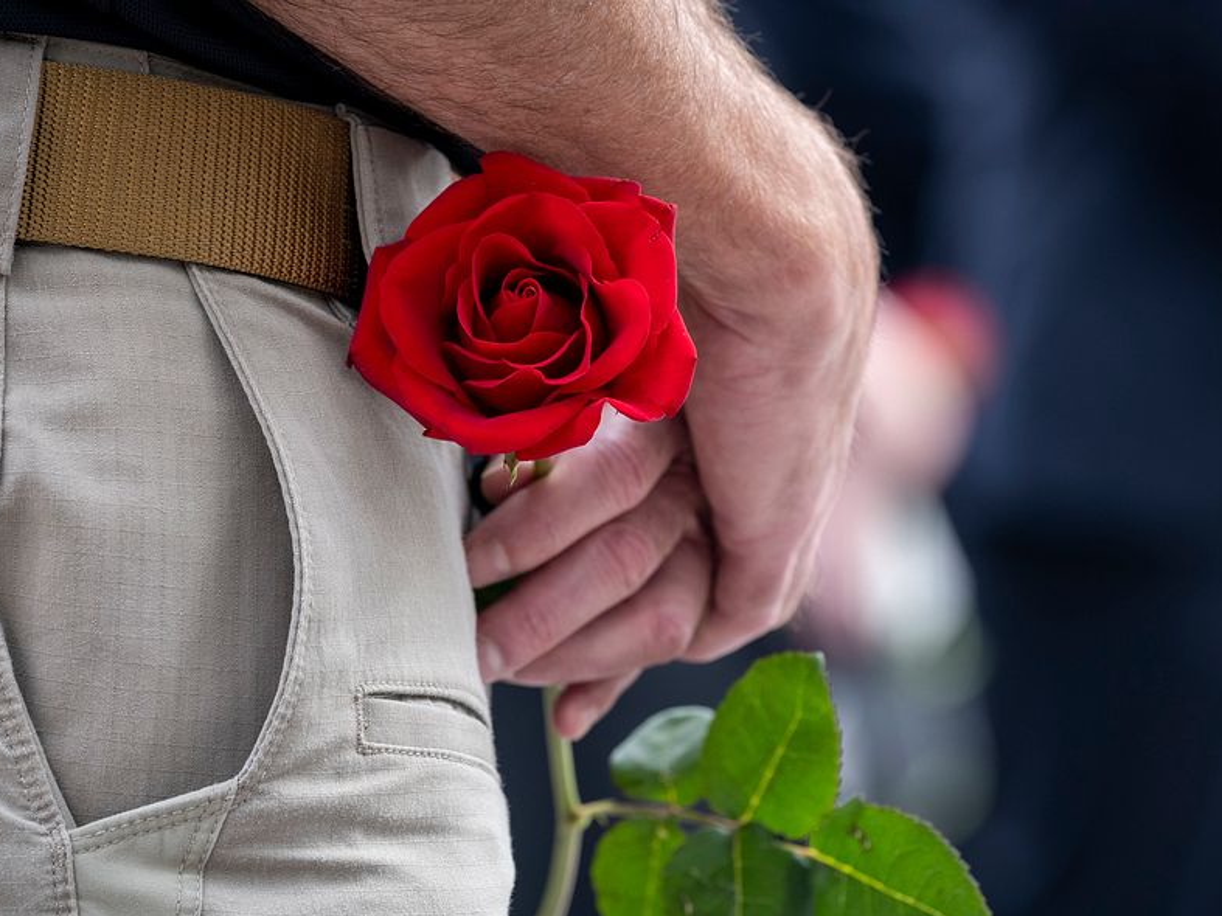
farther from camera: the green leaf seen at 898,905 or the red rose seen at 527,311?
green leaf
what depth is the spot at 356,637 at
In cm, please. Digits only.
59
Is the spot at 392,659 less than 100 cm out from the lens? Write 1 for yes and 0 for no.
1
